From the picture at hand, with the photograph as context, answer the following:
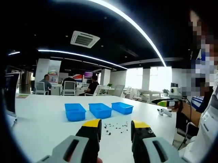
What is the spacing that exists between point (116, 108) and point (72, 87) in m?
2.305

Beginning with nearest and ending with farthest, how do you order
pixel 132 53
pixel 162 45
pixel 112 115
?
pixel 112 115, pixel 162 45, pixel 132 53

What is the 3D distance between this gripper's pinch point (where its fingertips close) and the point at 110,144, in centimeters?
17.3

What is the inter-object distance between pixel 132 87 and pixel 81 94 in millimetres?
3357

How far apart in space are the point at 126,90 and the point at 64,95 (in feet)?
11.435

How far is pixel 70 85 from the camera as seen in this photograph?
2212 millimetres

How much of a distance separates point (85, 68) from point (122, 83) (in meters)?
2.972

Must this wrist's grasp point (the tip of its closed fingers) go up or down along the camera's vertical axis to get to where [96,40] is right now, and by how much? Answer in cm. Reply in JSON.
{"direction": "up", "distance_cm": 162.8}

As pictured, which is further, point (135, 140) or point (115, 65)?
point (115, 65)

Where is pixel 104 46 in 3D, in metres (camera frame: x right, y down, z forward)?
(-0.405, -1.731, 2.636)

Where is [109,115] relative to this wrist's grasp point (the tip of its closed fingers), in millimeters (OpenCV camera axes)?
(-35, 138, 330)

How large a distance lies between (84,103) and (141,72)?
4.360 metres

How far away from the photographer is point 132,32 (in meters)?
1.723

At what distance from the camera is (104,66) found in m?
4.876

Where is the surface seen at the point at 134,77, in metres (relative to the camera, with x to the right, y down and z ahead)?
(1.309, -0.630, 4.670)

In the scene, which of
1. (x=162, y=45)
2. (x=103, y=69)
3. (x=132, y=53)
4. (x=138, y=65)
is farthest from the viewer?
(x=103, y=69)

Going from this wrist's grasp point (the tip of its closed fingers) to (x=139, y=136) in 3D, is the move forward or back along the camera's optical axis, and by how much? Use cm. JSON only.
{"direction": "back", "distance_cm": 6.2}

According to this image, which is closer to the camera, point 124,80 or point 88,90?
point 88,90

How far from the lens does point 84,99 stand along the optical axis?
92.2cm

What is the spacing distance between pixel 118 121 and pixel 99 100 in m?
0.597

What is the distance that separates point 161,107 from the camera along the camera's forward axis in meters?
0.726

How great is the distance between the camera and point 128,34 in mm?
1848

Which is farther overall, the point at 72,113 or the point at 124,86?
the point at 124,86

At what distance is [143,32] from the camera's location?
4.631 ft

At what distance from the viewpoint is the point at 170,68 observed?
121.63 inches

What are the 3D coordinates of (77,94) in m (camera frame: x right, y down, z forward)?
(-1.534, 0.284, 2.678)

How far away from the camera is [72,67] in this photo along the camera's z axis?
4.679 meters
